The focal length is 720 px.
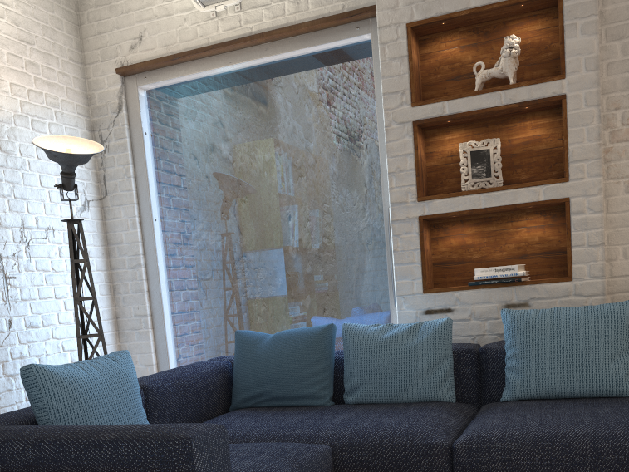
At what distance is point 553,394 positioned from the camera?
2911mm

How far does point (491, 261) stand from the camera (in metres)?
3.67

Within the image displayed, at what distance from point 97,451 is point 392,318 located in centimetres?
230

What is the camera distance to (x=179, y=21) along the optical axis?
4319 millimetres

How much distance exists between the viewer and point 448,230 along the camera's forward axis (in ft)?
12.3

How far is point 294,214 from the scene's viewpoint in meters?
4.15

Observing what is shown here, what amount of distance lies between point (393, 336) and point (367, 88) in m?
1.41

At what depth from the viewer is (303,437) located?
8.87 feet

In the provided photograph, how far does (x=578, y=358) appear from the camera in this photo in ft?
9.54

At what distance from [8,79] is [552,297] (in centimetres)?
291

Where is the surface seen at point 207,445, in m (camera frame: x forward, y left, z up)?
(1.74, 0.27, -0.52)

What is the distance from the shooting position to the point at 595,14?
3.41 metres

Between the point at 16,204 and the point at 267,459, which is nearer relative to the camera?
the point at 267,459

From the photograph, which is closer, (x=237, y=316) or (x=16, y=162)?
(x=16, y=162)

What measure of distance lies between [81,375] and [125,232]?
214cm

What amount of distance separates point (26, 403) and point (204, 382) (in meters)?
1.03

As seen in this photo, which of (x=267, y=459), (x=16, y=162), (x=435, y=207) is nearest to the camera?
(x=267, y=459)

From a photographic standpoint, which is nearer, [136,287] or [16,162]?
[16,162]

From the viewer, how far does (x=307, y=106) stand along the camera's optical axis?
414 cm

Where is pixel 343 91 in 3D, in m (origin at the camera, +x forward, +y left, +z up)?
(4.08, -0.15, 0.73)

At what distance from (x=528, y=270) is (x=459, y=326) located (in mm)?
436

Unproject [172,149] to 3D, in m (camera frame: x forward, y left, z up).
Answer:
(4.43, 0.83, 0.49)

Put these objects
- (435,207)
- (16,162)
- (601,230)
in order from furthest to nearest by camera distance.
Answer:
(16,162)
(435,207)
(601,230)
